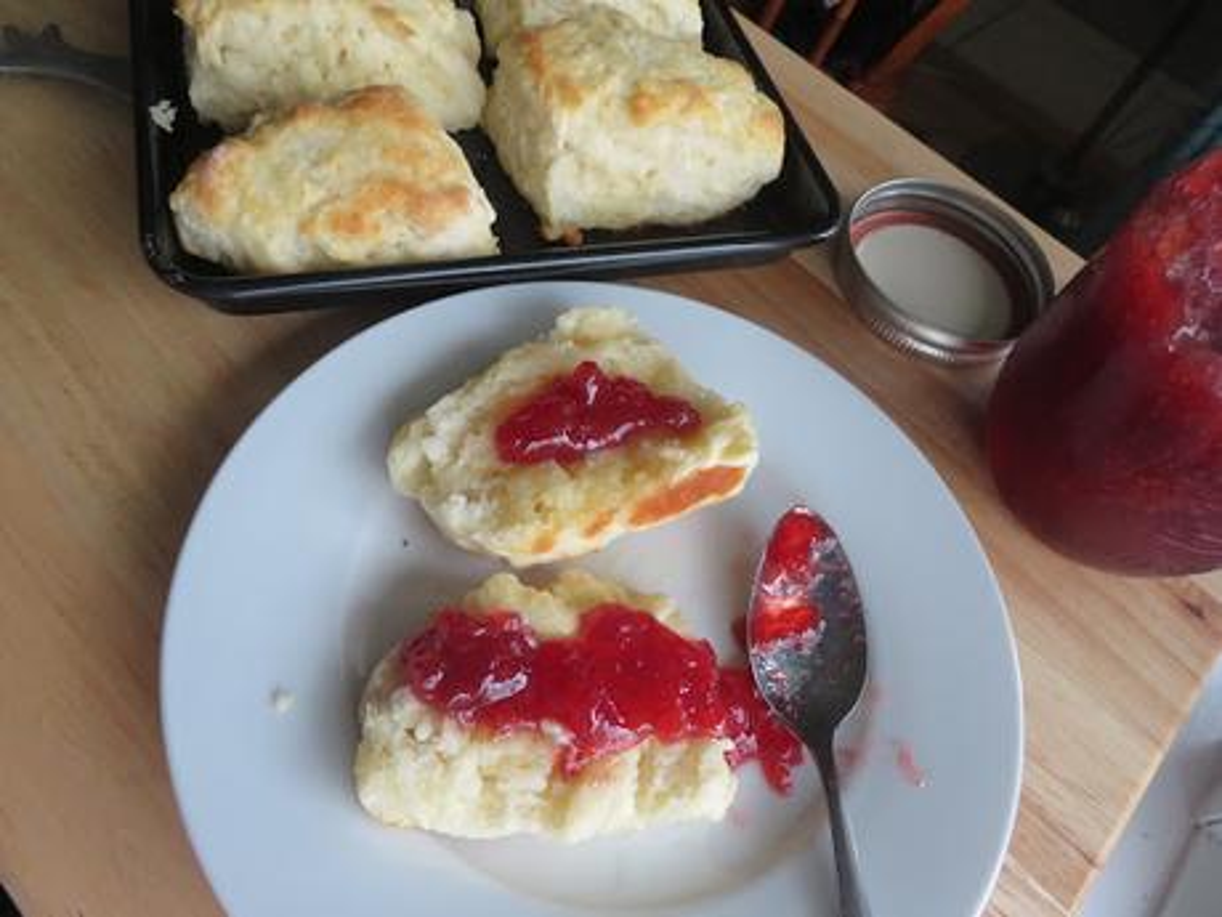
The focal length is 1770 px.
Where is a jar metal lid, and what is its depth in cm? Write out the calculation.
Location: (941, 272)
Endpoints: (843, 224), (1037, 314)
Span in pixels = √((1037 − 843)² + (314 − 224)²) = 214 px
Actual span ≈ 6.8 cm
Depth = focal length × actual span ÷ span in pixels = 1770 × 6.8 ÷ 214 = 56.2 cm
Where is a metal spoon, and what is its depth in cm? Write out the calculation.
Location: (811, 657)
Endpoints: (795, 509), (848, 913)
Span in pixels = √((848 − 795)² + (913 − 509)²) = 407 px
Actual span ≈ 10.8 cm
Depth = focal length × actual span ÷ span in pixels = 1770 × 10.8 ÷ 407 = 47.0 cm
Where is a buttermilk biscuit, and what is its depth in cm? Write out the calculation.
Location: (524, 761)
Endpoints: (362, 742), (723, 756)
Span in pixels = √((723 − 362)² + (756 − 742)²) = 361 px
Actual span ≈ 8.7 cm
Depth = focal length × actual span ÷ span in pixels = 1770 × 8.7 ÷ 361 = 42.7 cm
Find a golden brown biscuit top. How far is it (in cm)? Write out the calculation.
Location: (341, 123)
Endpoints: (197, 160), (463, 163)
Span in pixels = √((463 − 197)² + (163 − 160)²) = 266 px
Actual span ≈ 7.5 cm
Depth = focal length × actual span ÷ span in pixels = 1770 × 7.5 ÷ 266 = 49.9 cm
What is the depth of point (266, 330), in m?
0.52
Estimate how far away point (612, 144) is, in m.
0.53
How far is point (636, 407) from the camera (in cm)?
47.8
